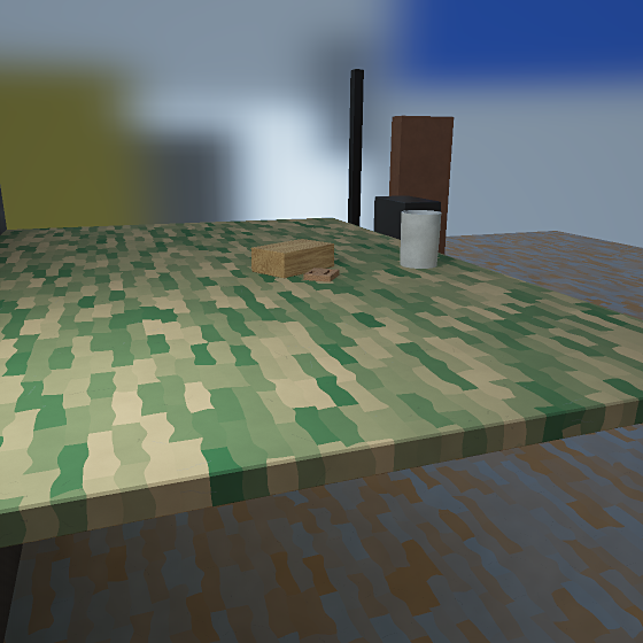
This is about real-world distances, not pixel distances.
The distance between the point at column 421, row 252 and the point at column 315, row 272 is 23.3 cm.
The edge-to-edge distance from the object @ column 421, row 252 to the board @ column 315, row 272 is 15.8 cm.
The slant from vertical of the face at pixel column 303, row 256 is 1°.
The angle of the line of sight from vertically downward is 73°.
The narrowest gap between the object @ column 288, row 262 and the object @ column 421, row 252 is 13.8 cm.
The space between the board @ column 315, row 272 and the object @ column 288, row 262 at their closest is 1.2 cm.
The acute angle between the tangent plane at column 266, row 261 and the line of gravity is 0°.
